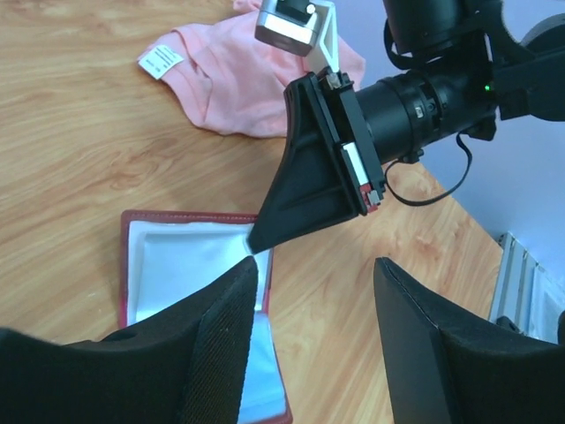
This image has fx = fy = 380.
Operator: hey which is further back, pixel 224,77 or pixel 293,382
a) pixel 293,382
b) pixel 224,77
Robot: b
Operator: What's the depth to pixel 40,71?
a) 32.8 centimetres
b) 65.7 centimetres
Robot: a
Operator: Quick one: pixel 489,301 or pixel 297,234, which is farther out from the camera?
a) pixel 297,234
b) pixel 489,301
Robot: b
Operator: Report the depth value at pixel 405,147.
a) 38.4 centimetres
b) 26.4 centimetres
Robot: b
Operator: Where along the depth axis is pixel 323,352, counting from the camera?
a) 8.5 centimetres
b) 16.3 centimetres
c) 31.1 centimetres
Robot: c
